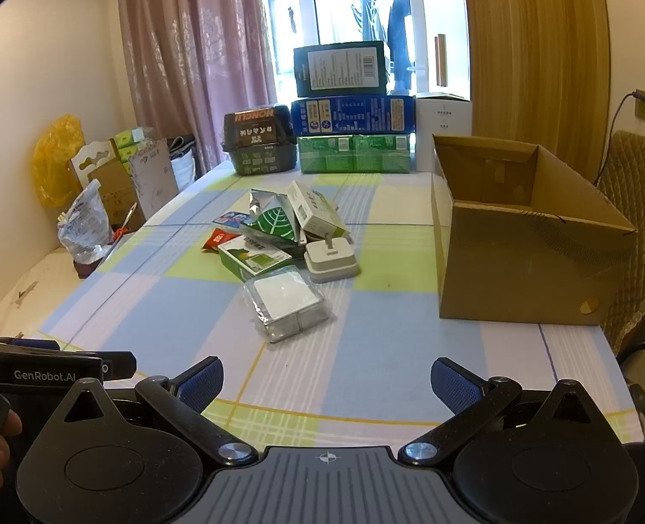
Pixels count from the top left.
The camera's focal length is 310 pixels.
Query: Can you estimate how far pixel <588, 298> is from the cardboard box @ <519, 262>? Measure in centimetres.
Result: 11.0
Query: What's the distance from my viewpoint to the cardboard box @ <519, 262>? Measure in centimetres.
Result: 26.2
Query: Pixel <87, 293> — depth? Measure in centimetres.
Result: 43.4
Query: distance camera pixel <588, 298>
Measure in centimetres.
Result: 25.6
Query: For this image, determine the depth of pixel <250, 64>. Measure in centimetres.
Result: 147.7
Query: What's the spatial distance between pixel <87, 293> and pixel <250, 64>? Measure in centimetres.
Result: 154.6
